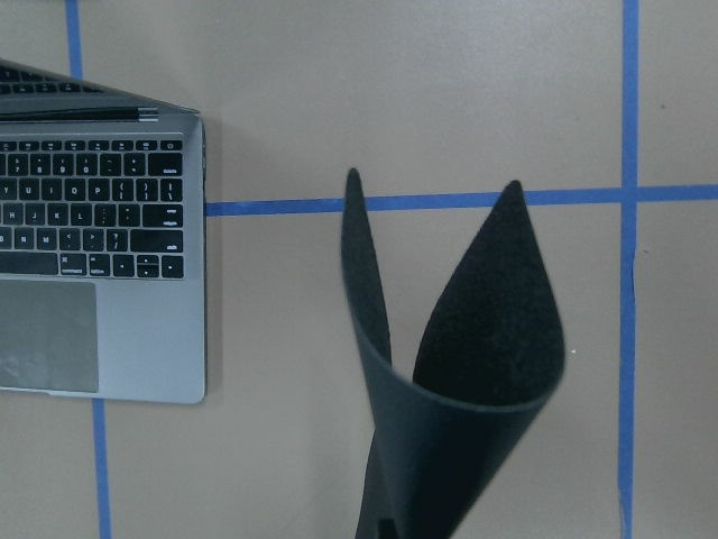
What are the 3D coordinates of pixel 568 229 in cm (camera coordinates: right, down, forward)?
(14.2, -2.6, 35.3)

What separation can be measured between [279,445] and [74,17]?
0.36 meters

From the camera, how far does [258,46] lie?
371 mm

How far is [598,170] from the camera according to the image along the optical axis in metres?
0.35

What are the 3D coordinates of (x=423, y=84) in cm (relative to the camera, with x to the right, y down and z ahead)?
(4.4, -12.6, 35.8)

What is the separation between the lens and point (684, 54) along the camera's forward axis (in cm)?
33.6

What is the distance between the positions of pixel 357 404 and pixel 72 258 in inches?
9.47

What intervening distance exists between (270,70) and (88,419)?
0.30 meters

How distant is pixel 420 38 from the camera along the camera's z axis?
356mm

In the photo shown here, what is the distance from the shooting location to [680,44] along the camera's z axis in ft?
1.10

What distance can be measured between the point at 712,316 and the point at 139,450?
1.394 feet

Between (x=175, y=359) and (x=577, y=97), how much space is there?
0.34m

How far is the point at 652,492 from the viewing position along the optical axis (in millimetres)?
357

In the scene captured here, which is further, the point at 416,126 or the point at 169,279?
the point at 169,279

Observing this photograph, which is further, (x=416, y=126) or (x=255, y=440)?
(x=255, y=440)

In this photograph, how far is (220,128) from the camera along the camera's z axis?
1.239 feet

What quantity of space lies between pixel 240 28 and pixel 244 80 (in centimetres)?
3.6

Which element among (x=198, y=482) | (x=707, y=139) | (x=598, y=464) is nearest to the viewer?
(x=707, y=139)

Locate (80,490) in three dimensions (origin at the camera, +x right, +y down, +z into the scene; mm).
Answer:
(-222, 177, 411)

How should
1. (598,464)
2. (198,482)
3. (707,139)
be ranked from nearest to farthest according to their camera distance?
1. (707,139)
2. (598,464)
3. (198,482)

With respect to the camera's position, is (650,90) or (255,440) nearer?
(650,90)

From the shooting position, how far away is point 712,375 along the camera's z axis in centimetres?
34.7

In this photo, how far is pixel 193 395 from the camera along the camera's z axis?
39.0 centimetres
